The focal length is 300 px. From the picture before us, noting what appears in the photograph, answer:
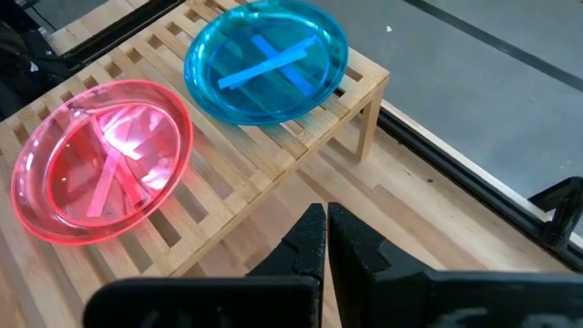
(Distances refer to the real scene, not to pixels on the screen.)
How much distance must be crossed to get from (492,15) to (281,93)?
1.98 m

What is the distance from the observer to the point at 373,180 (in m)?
0.41

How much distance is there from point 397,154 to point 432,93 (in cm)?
124.4

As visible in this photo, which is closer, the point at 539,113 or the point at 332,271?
the point at 332,271

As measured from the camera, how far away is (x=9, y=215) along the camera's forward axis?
0.828 feet

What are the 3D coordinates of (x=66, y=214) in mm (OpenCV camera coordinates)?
(-190, 41, 241)

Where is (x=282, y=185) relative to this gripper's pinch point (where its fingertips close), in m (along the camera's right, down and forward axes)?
(-0.031, 0.011, 0.314)

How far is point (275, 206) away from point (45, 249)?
247mm

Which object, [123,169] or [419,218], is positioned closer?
[123,169]

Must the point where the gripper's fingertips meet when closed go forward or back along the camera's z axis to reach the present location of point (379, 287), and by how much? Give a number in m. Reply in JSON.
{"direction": "back", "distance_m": 0.055}

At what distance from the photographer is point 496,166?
128.8cm

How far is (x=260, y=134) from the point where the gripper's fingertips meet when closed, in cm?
16.7

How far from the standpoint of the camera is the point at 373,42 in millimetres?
1679

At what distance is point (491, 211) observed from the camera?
376mm

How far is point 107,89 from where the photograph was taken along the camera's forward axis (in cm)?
28.2

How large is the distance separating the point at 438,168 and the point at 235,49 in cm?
30.3

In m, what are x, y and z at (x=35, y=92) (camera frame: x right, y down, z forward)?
(-0.454, -0.125, 0.506)

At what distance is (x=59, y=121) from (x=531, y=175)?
1572 millimetres

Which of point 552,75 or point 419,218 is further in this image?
point 552,75

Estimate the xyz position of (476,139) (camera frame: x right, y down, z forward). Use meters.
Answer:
(0.828, -0.115, 1.351)

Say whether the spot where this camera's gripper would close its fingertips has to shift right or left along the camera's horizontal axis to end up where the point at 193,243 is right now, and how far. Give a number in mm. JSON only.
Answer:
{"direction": "left", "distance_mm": 90}

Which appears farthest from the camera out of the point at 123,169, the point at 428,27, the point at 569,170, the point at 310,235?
the point at 428,27

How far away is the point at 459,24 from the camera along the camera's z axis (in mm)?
1677

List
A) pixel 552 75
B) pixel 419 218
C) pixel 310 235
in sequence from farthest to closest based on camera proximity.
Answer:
pixel 552 75, pixel 419 218, pixel 310 235

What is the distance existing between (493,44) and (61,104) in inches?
75.91

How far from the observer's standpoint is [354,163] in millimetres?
426

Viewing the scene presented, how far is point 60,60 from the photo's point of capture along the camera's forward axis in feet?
1.81
